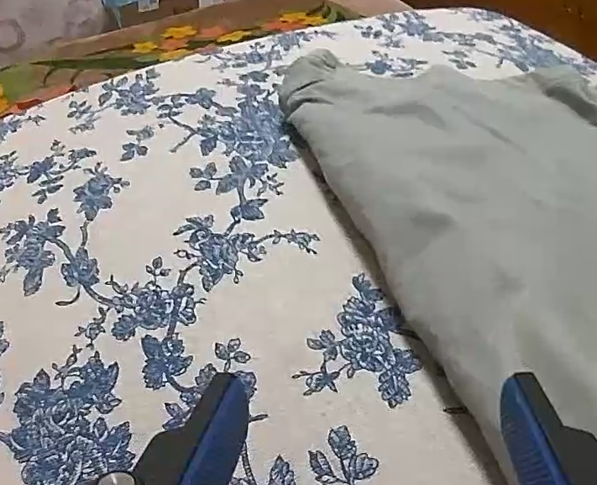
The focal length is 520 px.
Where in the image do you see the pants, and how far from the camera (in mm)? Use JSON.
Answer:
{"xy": [555, 232], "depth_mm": 194}

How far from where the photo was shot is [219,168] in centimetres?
25.6

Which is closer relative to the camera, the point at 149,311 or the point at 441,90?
the point at 149,311

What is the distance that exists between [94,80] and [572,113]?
3.397ft

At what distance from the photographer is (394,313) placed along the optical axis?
0.182 metres

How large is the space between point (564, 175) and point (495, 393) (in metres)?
0.131

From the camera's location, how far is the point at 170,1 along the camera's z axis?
1640mm

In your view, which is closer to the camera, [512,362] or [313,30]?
[512,362]

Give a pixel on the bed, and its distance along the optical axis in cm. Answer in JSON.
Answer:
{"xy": [68, 333], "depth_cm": 18.5}

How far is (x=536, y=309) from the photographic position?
0.164m

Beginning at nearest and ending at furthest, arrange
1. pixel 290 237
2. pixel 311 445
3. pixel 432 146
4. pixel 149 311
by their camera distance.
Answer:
pixel 311 445, pixel 149 311, pixel 290 237, pixel 432 146

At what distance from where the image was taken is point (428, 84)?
11.71 inches

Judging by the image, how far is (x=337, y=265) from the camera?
20.1 cm

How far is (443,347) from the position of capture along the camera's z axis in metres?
0.158

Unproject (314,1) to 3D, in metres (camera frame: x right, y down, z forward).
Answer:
(0.027, -0.660, 1.323)

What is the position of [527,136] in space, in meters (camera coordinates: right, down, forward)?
(0.118, -0.056, 0.248)

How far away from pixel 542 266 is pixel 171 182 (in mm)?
174

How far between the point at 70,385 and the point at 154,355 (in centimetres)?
3.4

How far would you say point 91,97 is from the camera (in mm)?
337
